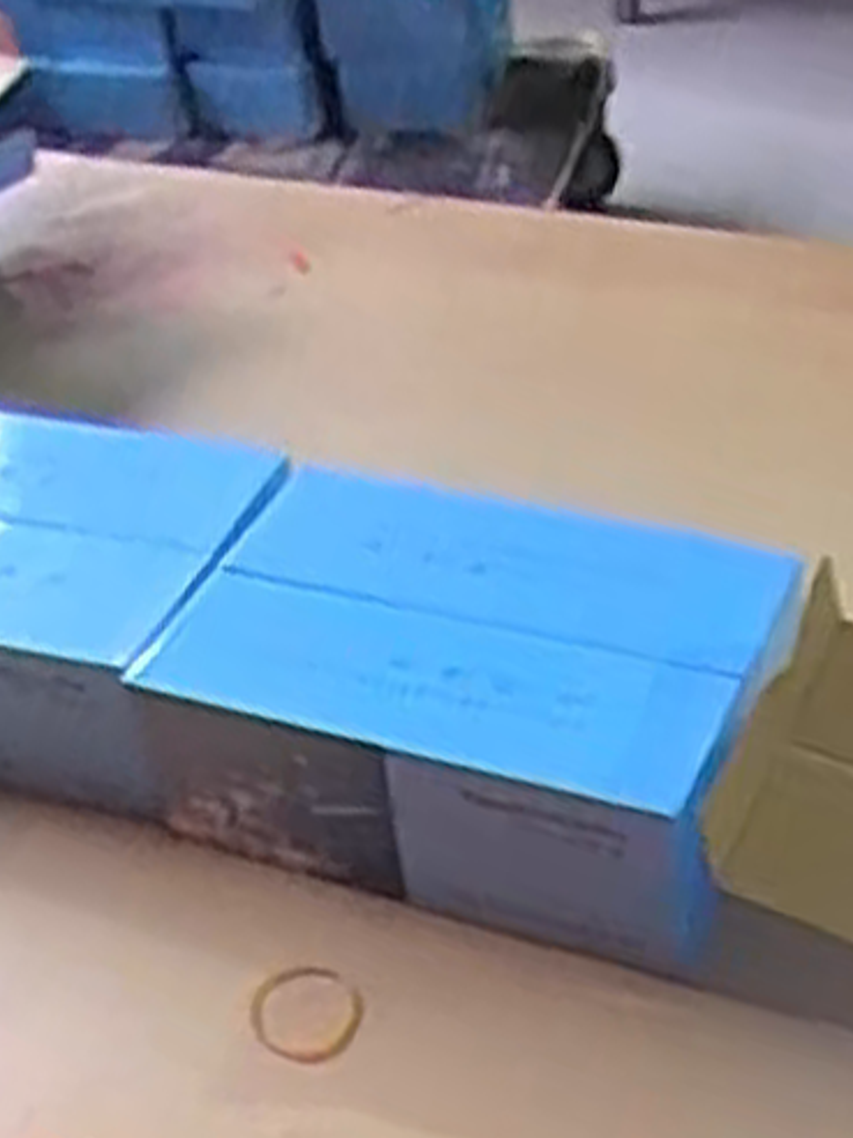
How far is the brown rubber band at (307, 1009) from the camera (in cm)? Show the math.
Opposite edges: (247, 1015), (365, 1015)
True size: about 5.7 cm
Apparent size = 365 - 247 = 118 px
Focal length: about 1850 px
Depth = focal length * true size / apparent size = 1850 * 5.7 / 118 = 89.4 cm
